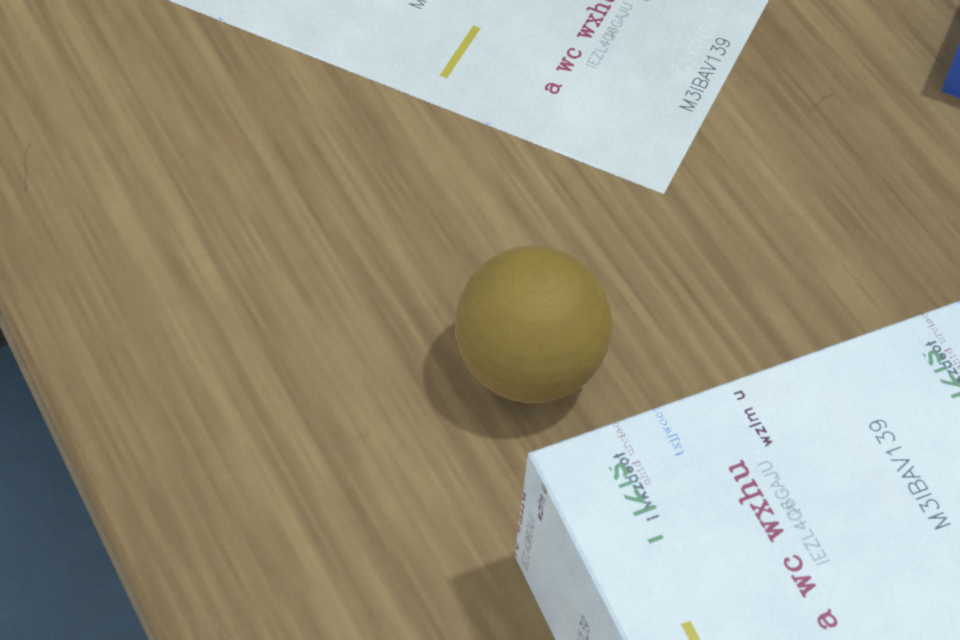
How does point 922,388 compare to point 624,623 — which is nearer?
point 624,623

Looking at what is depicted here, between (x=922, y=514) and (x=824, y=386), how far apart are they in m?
0.040

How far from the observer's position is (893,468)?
41.9cm

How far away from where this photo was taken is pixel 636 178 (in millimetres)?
537

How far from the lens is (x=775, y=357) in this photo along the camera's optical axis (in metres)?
0.502

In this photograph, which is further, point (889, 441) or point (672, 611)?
point (889, 441)

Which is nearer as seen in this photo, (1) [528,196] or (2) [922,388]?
(2) [922,388]

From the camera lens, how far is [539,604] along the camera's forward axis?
0.452 meters

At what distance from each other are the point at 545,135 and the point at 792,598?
0.196m

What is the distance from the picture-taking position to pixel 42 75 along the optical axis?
55.0 cm

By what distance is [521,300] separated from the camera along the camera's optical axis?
1.504ft

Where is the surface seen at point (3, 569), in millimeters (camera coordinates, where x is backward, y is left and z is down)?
(-1161, 314, 165)

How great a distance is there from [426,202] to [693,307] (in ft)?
0.282

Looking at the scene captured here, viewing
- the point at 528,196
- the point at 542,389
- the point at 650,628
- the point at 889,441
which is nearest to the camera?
the point at 650,628

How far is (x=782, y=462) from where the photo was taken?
1.373 ft

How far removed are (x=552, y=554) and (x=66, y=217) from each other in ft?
0.621

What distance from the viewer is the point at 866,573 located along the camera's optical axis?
1.321 feet

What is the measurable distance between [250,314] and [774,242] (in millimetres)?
157

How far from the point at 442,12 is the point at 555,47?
0.039 metres

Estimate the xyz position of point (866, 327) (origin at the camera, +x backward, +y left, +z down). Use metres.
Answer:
(-0.509, -0.112, 0.002)

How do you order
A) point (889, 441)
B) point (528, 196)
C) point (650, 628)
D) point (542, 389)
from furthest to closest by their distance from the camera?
point (528, 196), point (542, 389), point (889, 441), point (650, 628)

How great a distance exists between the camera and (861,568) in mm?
403

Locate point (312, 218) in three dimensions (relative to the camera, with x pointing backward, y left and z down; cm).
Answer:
(-52.3, 5.0, -3.0)
